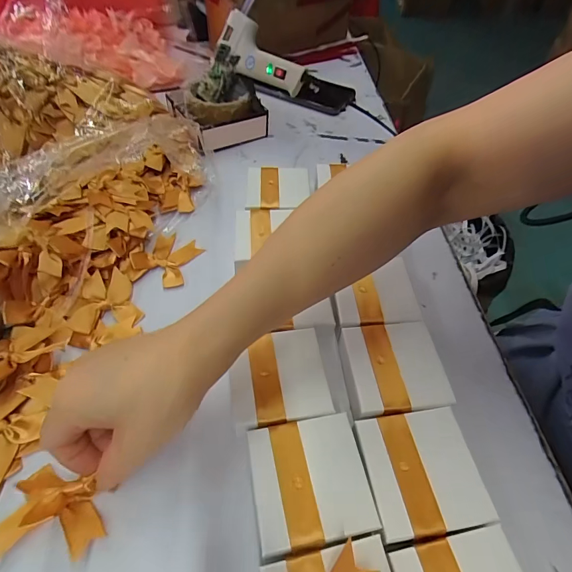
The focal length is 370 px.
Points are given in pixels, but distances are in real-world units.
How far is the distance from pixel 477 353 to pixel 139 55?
0.591 meters

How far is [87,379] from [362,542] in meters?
0.178

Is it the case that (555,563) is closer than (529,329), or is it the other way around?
(555,563)

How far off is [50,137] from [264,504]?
40.7 cm

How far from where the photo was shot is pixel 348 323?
30.4 cm

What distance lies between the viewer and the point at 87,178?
393 mm

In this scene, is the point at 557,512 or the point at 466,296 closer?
the point at 557,512

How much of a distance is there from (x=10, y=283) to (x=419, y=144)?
317 millimetres

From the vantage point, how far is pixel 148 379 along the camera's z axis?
0.642 ft

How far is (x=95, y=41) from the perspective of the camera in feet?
1.800

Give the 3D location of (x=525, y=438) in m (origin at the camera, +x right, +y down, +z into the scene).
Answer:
(0.177, 0.113, 0.277)

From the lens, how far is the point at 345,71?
0.643 metres

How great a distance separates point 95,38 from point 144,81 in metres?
0.094

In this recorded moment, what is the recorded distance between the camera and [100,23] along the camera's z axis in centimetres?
57.7

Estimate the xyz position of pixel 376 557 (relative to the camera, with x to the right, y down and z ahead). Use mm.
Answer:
(51, 152, 210)

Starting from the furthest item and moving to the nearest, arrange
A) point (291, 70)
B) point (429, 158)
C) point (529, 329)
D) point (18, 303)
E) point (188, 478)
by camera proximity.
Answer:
1. point (291, 70)
2. point (529, 329)
3. point (18, 303)
4. point (188, 478)
5. point (429, 158)

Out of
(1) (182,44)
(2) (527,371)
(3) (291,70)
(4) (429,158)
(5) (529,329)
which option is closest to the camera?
(4) (429,158)

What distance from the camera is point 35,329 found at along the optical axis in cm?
30.3

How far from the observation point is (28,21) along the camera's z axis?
495 mm

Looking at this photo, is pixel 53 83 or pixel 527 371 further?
pixel 53 83

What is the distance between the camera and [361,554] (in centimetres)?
21.1

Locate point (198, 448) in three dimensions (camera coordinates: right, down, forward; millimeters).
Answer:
(-60, 112, 259)

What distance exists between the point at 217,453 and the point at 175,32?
2.396 ft
